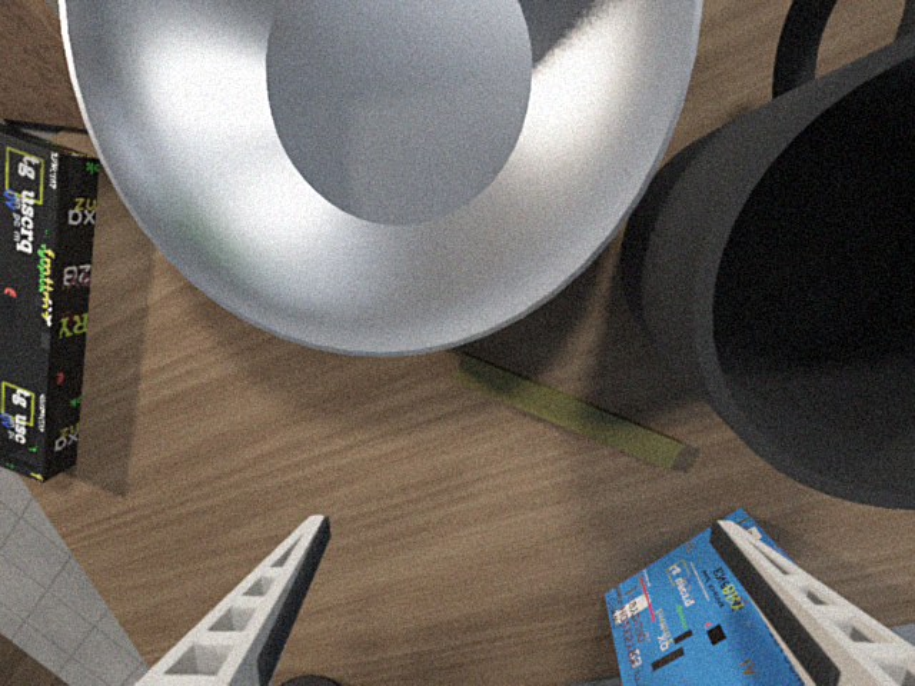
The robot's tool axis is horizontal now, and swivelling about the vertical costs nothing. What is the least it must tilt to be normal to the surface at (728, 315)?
Approx. 90 deg
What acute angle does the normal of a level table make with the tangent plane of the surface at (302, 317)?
Approx. 33 deg
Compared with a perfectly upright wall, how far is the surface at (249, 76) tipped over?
Approx. 54 deg
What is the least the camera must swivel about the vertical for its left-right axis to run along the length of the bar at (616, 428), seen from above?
Approx. 21 deg
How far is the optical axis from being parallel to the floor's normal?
Approx. 18 deg
